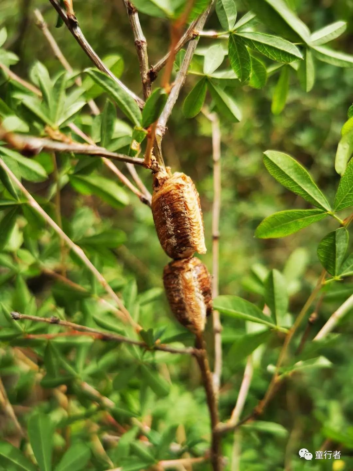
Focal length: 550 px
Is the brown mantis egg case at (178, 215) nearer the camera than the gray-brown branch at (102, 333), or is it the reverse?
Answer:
the brown mantis egg case
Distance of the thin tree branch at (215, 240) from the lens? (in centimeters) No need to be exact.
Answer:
about 21 centimeters
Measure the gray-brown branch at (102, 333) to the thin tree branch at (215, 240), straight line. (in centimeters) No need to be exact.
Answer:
about 7 centimeters
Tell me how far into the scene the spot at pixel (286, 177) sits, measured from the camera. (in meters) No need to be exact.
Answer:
about 0.14 meters
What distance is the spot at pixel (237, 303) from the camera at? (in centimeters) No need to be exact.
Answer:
about 16 centimeters
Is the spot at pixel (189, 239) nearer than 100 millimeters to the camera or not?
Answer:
nope
